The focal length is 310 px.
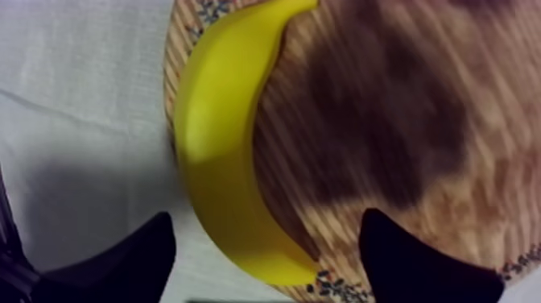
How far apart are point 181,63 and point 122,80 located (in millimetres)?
41

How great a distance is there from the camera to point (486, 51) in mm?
125

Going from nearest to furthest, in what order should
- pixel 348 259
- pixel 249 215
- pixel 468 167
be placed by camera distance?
pixel 249 215 < pixel 468 167 < pixel 348 259

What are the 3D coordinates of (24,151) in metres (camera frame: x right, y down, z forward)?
(-0.191, -0.001, 0.178)

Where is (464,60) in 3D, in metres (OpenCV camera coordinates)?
(0.090, -0.045, 0.129)

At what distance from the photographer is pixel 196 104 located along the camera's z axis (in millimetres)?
109

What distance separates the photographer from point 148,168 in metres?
0.170

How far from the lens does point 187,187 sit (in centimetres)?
12.7

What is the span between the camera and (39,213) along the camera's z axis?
0.202m

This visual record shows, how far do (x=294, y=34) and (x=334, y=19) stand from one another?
1.9 centimetres

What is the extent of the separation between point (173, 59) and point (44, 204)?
6.78 inches

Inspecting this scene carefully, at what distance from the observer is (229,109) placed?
0.113 m

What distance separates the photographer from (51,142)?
0.171 m

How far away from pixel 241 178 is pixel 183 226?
0.084 m

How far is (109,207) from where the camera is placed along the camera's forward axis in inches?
7.34

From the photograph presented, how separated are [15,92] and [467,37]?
277mm

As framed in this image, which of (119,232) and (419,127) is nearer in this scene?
(419,127)

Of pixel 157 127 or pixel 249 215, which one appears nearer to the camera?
pixel 249 215

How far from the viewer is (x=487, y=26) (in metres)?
0.120

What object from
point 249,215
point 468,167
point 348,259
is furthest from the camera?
point 348,259

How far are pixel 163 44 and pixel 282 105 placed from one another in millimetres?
67

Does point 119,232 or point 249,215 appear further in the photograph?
point 119,232

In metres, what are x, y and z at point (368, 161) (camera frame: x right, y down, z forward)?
(0.045, 0.005, 0.155)
